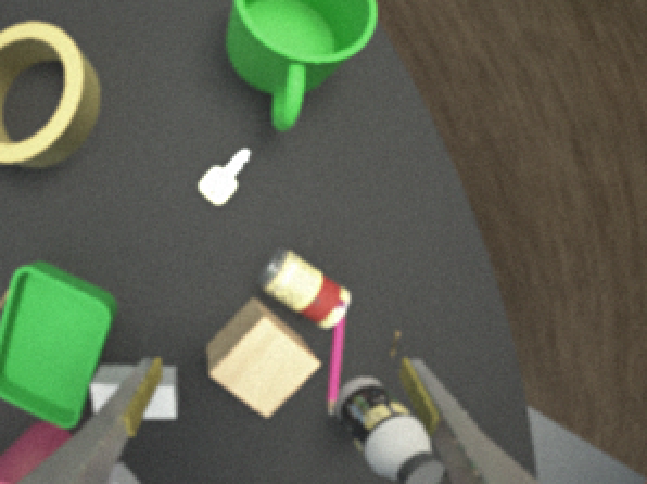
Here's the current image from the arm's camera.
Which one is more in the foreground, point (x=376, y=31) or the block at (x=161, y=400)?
block at (x=161, y=400)
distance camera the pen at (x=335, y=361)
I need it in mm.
307
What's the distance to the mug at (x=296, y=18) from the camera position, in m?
0.270
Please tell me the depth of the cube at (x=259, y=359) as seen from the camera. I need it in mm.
239
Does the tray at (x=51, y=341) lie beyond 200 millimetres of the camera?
yes
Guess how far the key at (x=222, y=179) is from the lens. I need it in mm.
267
